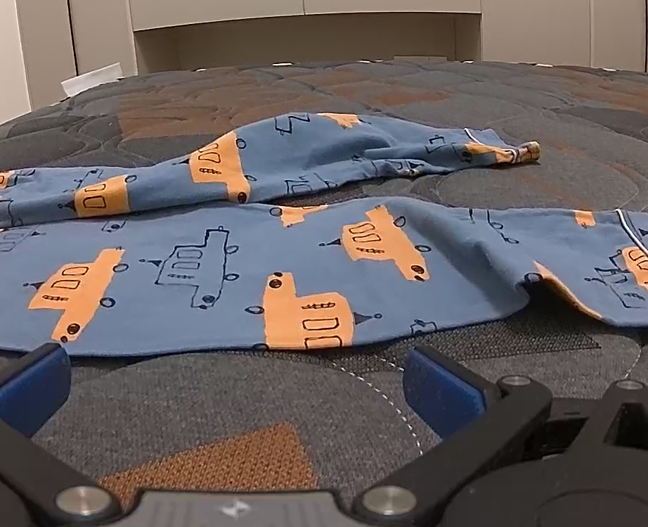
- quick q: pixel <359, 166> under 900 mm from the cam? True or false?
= True.
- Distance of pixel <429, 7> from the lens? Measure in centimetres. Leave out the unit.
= 170.1
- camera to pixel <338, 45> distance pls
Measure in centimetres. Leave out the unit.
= 207.2
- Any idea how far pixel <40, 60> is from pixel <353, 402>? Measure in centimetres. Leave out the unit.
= 221.5
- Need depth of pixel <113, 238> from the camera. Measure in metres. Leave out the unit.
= 0.342
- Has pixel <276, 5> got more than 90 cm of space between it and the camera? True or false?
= True.
